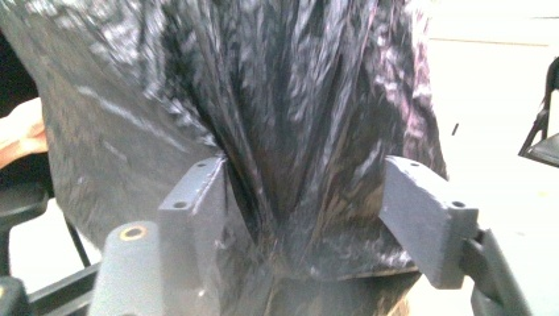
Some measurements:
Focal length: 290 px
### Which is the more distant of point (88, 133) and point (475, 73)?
Seen from the camera, of point (88, 133) and point (475, 73) the further one is point (475, 73).

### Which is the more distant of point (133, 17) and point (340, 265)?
Seen from the camera, of point (133, 17) and point (340, 265) the further one is point (340, 265).

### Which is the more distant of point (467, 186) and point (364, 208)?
Seen from the camera, of point (467, 186) and point (364, 208) the further one is point (467, 186).

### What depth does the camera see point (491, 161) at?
The image puts point (491, 161) at a depth of 483 mm.

